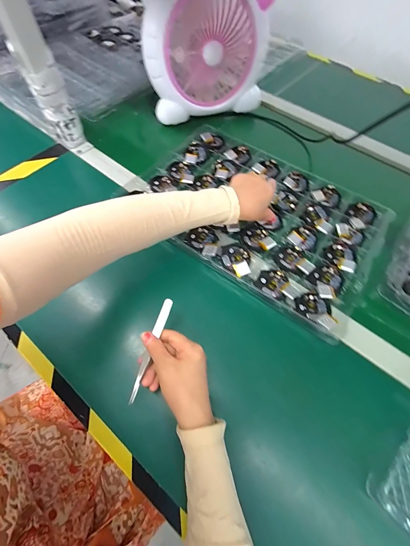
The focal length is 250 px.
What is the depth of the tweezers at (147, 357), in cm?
31.3
